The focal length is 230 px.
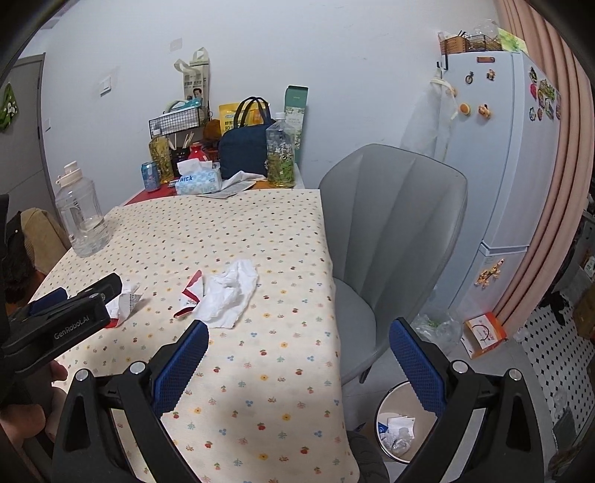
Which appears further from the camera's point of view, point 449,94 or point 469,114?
point 449,94

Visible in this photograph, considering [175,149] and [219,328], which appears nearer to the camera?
[219,328]

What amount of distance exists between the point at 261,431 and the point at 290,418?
0.102 ft

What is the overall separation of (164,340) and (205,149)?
0.901 metres

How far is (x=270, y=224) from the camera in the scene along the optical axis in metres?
0.482

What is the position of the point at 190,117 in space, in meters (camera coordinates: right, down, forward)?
(-0.445, -0.574, 0.755)

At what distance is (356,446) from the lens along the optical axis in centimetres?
29.0

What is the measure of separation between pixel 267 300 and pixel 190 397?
0.538ft

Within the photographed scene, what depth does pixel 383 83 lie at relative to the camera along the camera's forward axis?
31.39 inches

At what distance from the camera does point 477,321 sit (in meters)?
0.949

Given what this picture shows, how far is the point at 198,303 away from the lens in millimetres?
278

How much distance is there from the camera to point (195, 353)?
0.296 ft

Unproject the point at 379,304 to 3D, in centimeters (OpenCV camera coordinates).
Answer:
(24.1, 14.7, 62.9)

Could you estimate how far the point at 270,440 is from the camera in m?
0.158

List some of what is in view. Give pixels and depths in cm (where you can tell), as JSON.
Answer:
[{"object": "tissue", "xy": [231, 293], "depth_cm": 28.3}, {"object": "round bin", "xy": [403, 427], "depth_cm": 53.9}, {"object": "wrapper", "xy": [191, 291], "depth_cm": 30.1}, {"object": "white fridge", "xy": [494, 156]}, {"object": "grey chair", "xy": [393, 230], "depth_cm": 58.4}]

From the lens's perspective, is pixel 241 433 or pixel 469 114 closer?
pixel 241 433

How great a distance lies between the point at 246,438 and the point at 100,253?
0.502 m

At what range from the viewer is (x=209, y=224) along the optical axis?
0.483 m
